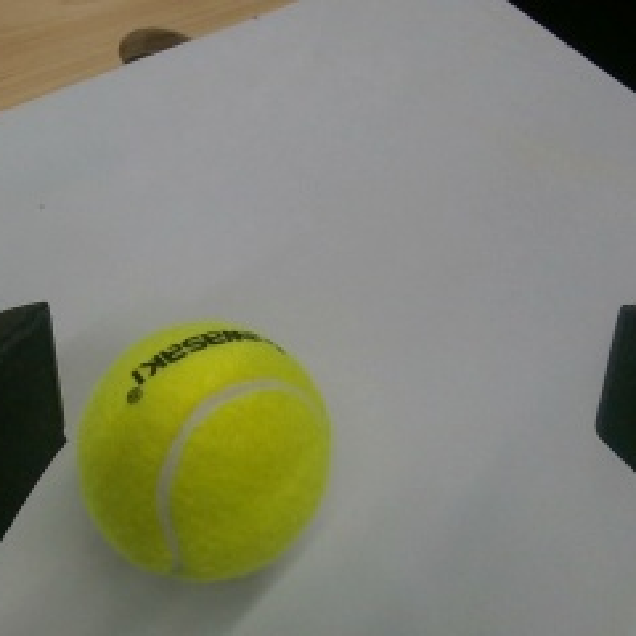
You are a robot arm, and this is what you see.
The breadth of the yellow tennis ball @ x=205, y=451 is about 6.3 centimetres.
